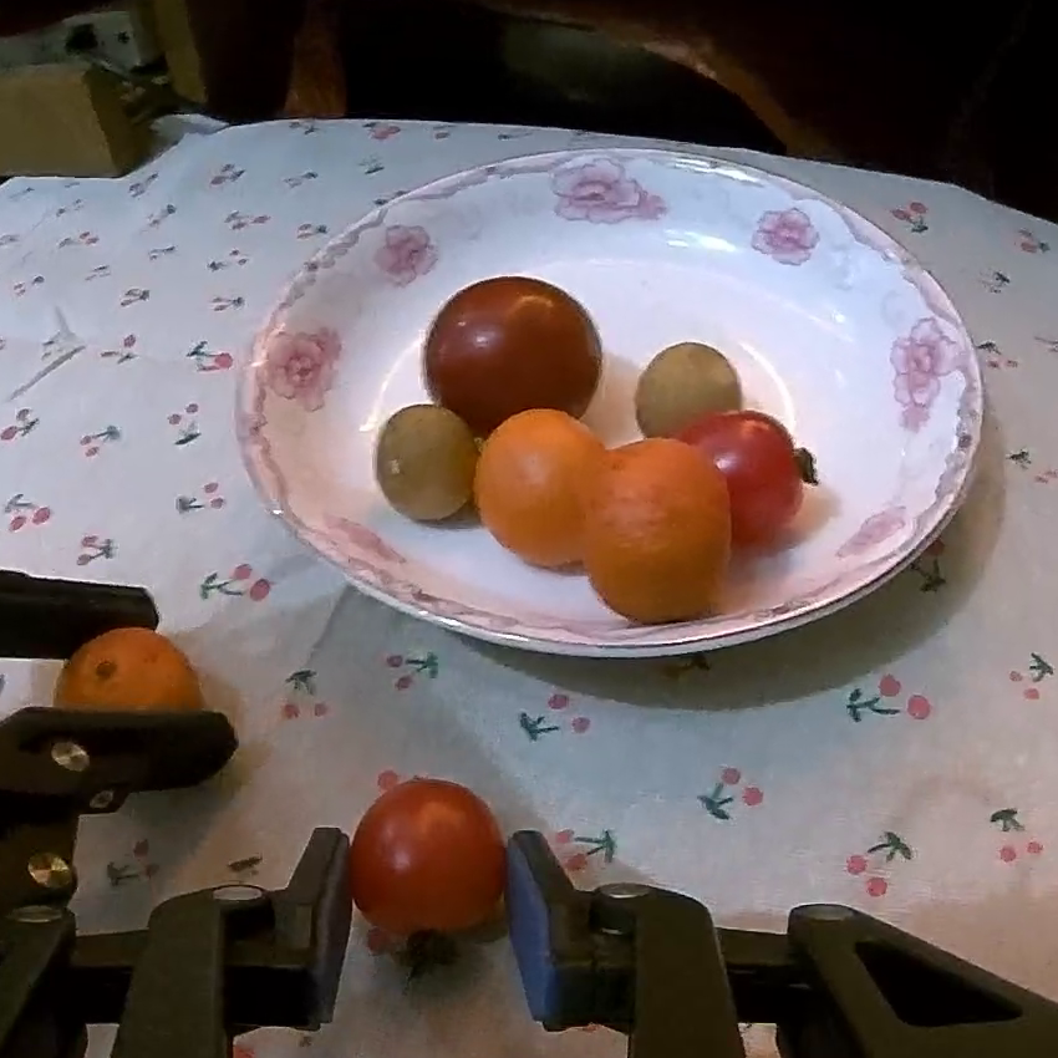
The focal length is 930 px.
closest between the red tomato at (425, 844) and the white flowered bowl: The red tomato
the orange fruit at (660, 508) range from camera: 16 centimetres
required jaw opening for the orange fruit at (660, 508): 3 centimetres
the red tomato at (425, 844) → the orange fruit at (660, 508) length: 7 centimetres
